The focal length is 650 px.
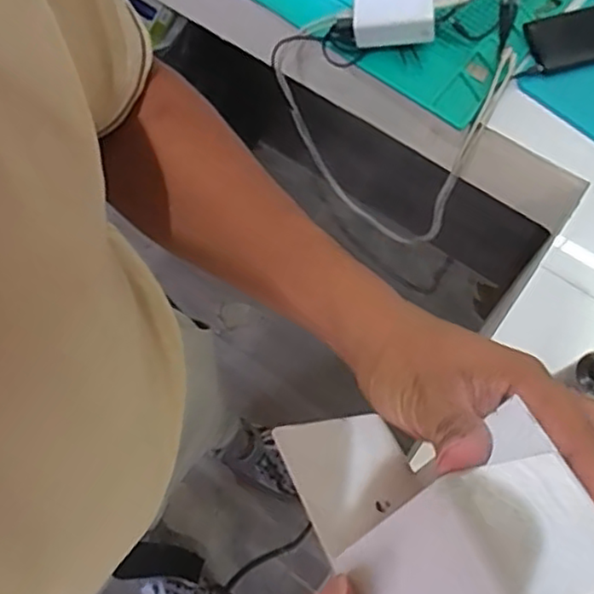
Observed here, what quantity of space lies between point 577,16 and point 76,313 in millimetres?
696

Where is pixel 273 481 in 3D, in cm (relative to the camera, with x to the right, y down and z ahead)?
(-4.8, 38.3, 132.0)

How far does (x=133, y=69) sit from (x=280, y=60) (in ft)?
1.631

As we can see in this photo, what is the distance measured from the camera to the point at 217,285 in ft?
4.951

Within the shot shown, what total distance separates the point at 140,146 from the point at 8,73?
0.543 feet

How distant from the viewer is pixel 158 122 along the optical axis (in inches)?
15.39

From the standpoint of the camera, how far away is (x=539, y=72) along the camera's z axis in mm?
724

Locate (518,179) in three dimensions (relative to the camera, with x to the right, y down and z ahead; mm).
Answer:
(259, -136, 759)

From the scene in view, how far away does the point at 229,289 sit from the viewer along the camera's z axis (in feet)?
4.949

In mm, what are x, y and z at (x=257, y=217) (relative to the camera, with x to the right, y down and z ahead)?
(-22, -45, 378)

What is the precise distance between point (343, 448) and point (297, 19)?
24.85 inches

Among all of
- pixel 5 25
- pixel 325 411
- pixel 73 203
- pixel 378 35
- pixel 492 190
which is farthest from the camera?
pixel 325 411

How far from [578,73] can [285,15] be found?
1.112 ft

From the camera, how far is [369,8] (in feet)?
2.443

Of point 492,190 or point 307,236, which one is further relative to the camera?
point 492,190

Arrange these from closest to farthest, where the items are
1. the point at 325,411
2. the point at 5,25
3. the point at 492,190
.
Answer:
1. the point at 5,25
2. the point at 492,190
3. the point at 325,411

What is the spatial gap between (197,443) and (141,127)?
0.386 meters

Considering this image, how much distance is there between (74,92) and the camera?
0.872ft

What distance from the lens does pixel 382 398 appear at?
302mm

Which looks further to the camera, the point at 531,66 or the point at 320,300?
the point at 531,66

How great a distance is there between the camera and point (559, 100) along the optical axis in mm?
720

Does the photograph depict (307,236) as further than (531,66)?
No

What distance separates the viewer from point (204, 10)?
0.869 m
